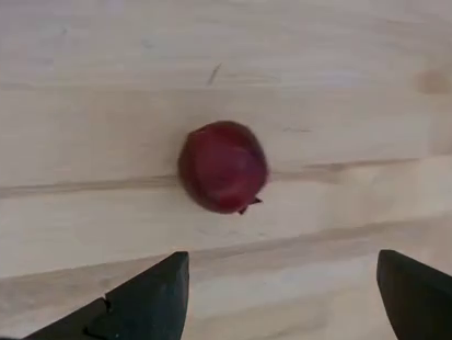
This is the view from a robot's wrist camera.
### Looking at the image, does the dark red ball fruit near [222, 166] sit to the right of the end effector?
No.

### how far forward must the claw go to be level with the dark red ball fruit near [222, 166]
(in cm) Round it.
7 cm more.

